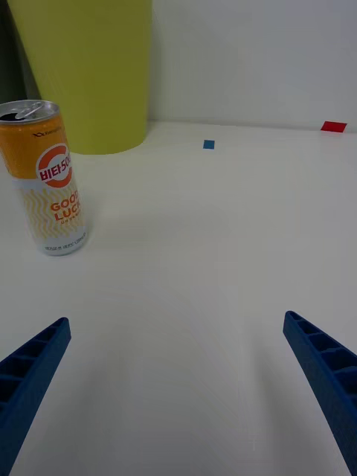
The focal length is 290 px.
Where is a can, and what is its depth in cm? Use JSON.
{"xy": [33, 144], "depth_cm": 21.2}
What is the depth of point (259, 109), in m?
0.57
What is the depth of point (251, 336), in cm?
22.5
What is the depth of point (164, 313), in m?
0.24
